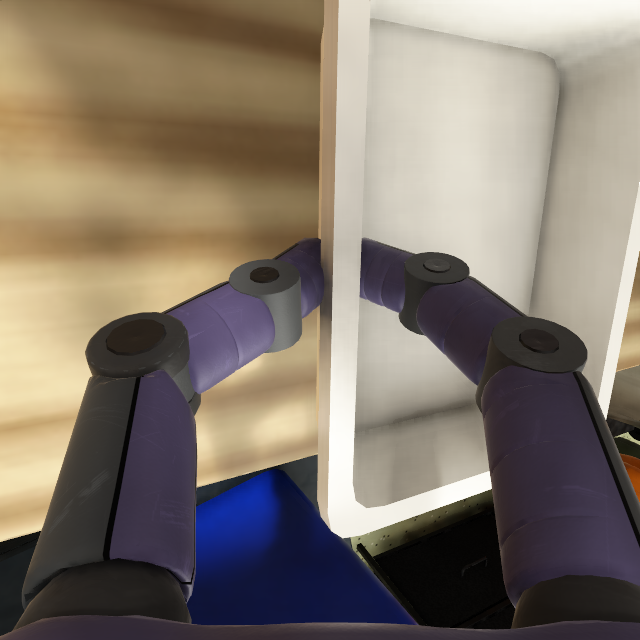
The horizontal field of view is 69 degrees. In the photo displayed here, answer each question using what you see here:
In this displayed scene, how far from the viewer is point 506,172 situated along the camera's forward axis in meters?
0.174

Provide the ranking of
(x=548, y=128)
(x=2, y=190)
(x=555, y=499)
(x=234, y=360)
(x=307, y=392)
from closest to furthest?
(x=555, y=499), (x=234, y=360), (x=2, y=190), (x=548, y=128), (x=307, y=392)

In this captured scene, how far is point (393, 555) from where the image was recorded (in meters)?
1.666

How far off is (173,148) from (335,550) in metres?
0.573

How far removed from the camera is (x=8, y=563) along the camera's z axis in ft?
2.073

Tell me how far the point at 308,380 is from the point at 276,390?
0.058 feet

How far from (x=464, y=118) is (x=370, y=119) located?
3.8cm

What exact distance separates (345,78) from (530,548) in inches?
3.87

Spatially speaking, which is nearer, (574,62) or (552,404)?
(552,404)

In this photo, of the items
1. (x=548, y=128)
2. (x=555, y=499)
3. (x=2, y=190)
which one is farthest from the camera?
(x=548, y=128)

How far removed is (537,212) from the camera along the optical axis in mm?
187

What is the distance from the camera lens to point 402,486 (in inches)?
6.03

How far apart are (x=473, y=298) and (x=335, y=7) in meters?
0.071

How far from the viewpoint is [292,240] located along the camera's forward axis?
8.32 inches

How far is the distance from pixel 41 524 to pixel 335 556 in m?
0.482

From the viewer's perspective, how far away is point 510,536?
2.54 inches

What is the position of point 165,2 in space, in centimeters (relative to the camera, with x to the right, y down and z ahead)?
(-5.5, -11.2, 16.4)

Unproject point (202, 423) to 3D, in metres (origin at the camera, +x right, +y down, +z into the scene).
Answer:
(-0.054, 0.048, 0.215)

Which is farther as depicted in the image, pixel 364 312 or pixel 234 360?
pixel 364 312

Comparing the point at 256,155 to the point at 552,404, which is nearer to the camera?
the point at 552,404

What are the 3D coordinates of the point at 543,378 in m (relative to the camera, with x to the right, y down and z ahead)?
(0.039, 0.010, 0.081)

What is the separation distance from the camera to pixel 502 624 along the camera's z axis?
1415mm

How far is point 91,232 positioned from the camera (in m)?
0.173
